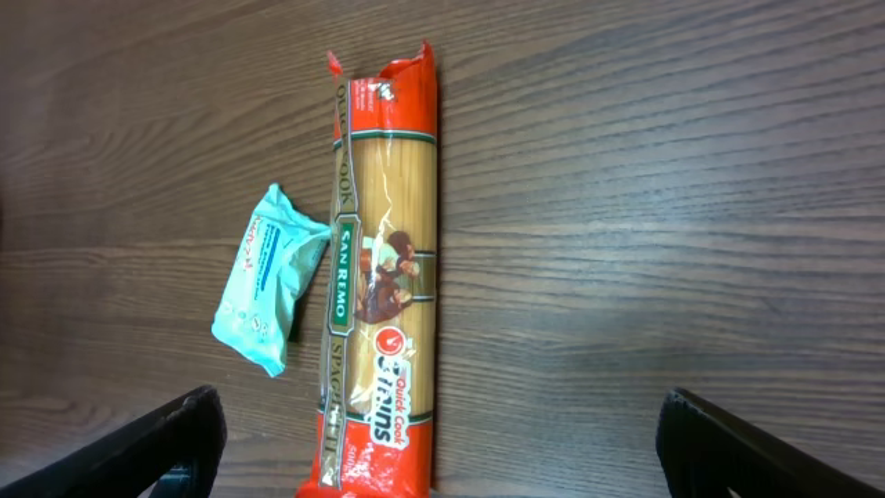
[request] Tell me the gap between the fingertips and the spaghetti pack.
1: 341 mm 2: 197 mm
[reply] 2
